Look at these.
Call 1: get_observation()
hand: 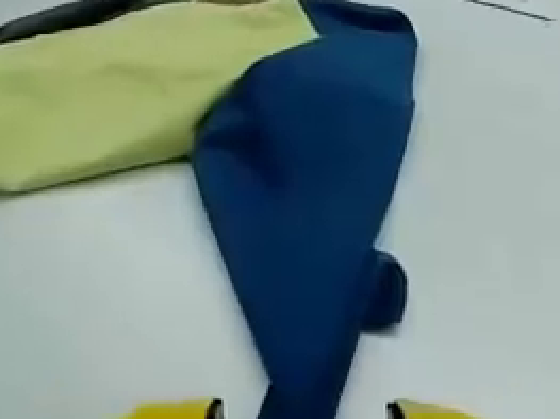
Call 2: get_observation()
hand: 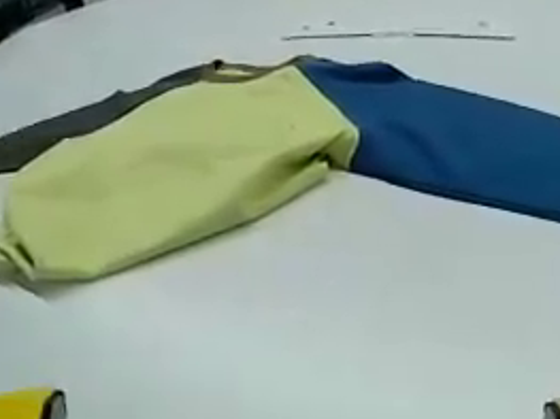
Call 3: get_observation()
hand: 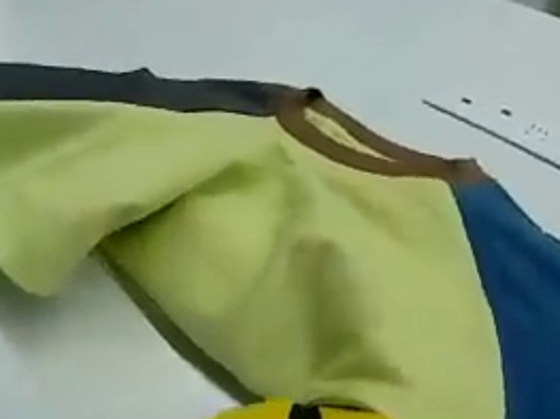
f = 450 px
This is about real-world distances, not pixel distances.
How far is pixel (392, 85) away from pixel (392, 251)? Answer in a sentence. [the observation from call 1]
Pixel (392, 85) and pixel (392, 251) sit about 11.6 centimeters from each other.
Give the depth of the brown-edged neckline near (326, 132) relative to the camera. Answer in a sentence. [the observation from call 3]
The camera is separated from the brown-edged neckline near (326, 132) by 25.8 centimeters.
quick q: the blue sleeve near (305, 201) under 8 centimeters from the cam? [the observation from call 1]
no
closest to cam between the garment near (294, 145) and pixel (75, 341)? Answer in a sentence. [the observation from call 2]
Depth-wise, of the garment near (294, 145) and pixel (75, 341), the nearer is pixel (75, 341).
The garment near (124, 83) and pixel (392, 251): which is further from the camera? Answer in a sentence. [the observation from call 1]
From the camera's viewpoint, the farther of the garment near (124, 83) and pixel (392, 251) is the garment near (124, 83).
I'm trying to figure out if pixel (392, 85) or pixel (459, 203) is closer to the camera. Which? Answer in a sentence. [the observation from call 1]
Out of pixel (392, 85) and pixel (459, 203), closest to the camera is pixel (459, 203).
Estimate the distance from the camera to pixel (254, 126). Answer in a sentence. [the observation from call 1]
Pixel (254, 126) has a depth from the camera of 21.8 centimeters.
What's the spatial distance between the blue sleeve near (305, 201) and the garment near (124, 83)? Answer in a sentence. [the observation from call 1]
The real-world distance between the blue sleeve near (305, 201) and the garment near (124, 83) is approximately 16.2 centimeters.
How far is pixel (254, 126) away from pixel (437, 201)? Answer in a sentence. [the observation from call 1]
distance from pixel (254, 126) to pixel (437, 201) is roughly 9.5 centimeters
